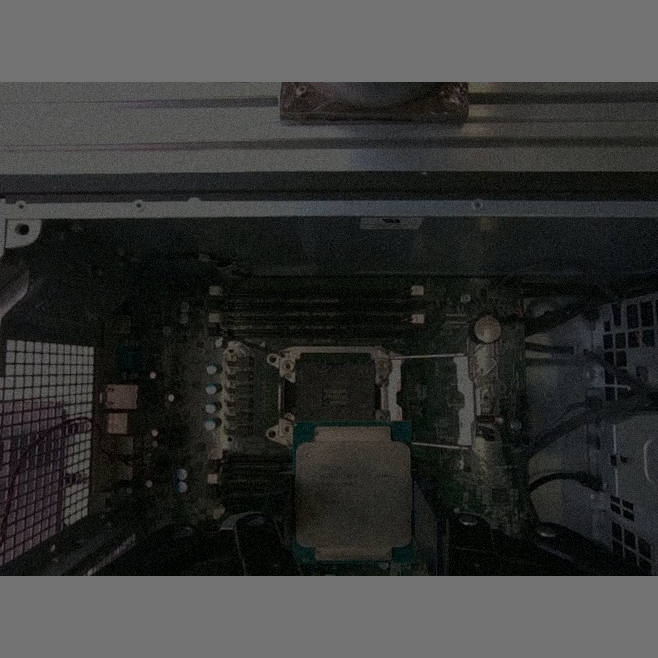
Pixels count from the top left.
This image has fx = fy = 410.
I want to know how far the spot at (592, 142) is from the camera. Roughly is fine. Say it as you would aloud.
Thirty-three centimetres.

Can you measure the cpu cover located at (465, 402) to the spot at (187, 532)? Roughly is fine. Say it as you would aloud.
Twenty centimetres.

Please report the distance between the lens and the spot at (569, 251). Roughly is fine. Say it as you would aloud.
Twenty-five centimetres.

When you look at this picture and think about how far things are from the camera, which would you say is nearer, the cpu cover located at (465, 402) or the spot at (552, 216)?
The spot at (552, 216).

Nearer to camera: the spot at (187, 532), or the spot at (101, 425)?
The spot at (187, 532).

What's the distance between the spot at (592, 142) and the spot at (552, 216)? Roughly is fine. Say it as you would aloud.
Twenty-four centimetres.

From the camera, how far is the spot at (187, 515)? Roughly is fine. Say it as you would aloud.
Thirty centimetres.

